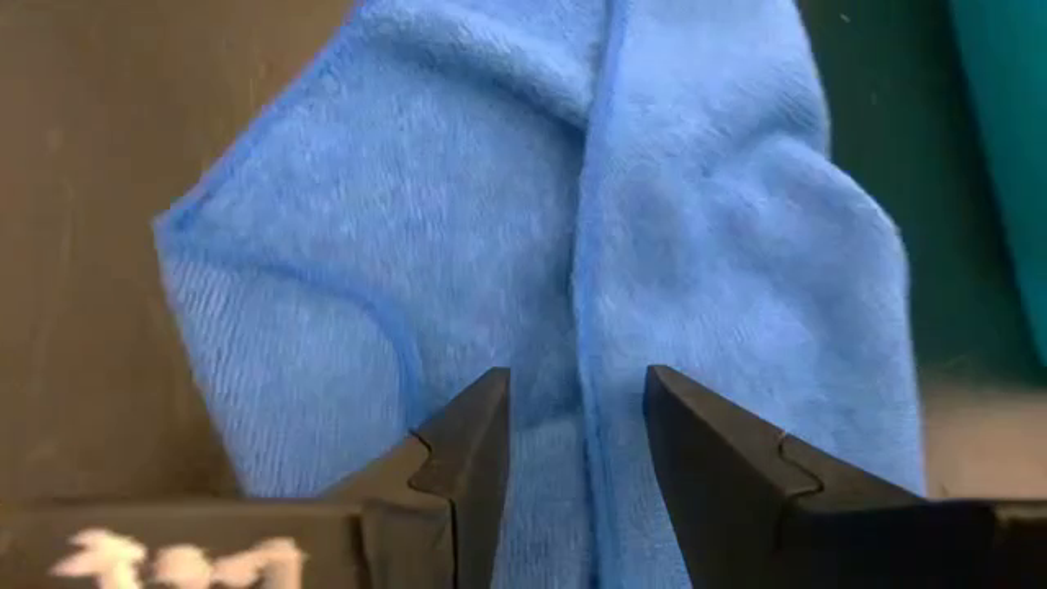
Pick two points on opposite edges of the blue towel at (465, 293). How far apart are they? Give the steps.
Physical span ≈ 15.7 cm
Endpoints: (169, 293), (905, 293)
Span in pixels = 905 - 169 = 736 px
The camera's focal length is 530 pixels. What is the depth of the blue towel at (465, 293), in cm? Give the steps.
Depth = focal length × physical span / span in pixels = 530 × 15.7 / 736 = 11.3 cm
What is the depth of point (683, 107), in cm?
12.1
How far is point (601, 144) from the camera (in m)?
0.12
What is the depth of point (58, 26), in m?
0.11
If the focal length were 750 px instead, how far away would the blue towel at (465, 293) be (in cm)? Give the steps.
Depth = focal length × physical span / span in pixels = 750 × 15.7 / 736 = 16.0 cm
